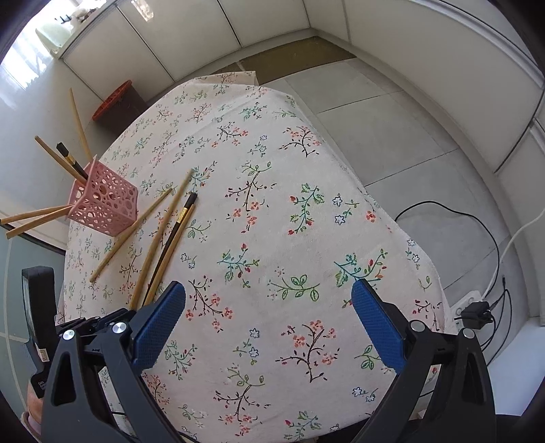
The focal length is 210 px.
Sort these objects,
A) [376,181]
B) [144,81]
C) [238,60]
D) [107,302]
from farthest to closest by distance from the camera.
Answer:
[238,60], [144,81], [376,181], [107,302]

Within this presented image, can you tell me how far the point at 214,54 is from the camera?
0.81m

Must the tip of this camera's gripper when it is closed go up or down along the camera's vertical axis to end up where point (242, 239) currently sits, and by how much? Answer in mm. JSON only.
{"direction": "up", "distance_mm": 22}

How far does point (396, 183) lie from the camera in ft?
1.43

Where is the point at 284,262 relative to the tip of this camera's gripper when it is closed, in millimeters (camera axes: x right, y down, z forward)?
(13, -3, 56)

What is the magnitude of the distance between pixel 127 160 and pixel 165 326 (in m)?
0.41

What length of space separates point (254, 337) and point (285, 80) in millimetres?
873

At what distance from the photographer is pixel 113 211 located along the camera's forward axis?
0.771ft

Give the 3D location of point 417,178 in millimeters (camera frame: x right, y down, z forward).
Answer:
(372, -116, 420)

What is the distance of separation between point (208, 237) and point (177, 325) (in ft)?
0.34

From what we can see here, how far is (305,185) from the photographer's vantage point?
206 mm

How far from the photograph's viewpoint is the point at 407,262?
0.15 m

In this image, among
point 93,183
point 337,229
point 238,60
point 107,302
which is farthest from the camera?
point 238,60

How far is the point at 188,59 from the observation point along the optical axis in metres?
0.78

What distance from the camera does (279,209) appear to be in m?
0.21

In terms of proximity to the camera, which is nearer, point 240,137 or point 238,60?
point 240,137

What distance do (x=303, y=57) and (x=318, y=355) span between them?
1096 mm

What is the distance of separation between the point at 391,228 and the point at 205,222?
206mm

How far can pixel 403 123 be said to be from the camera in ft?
1.58

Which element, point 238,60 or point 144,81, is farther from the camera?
point 238,60

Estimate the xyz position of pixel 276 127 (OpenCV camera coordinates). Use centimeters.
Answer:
(0.9, -12.5, 24.7)

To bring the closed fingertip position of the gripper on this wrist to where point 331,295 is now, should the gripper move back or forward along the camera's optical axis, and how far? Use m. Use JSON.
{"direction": "forward", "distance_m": 0.034}

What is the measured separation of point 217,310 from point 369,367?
0.15 meters

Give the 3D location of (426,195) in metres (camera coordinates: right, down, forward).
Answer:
(0.382, -0.073, 0.399)

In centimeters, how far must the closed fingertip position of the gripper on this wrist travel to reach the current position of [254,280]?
6.2

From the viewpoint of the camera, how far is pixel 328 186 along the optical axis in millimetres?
197

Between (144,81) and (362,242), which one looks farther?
(144,81)
